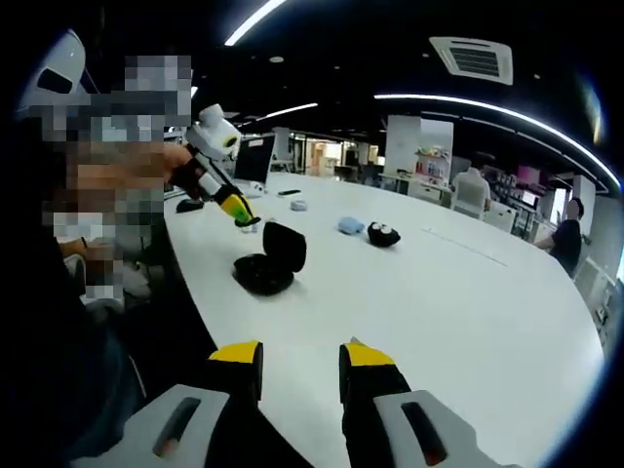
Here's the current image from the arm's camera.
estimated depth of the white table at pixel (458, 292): 253 mm
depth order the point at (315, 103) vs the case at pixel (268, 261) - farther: The point at (315, 103)
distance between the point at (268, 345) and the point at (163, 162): 295 mm
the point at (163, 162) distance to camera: 242 mm
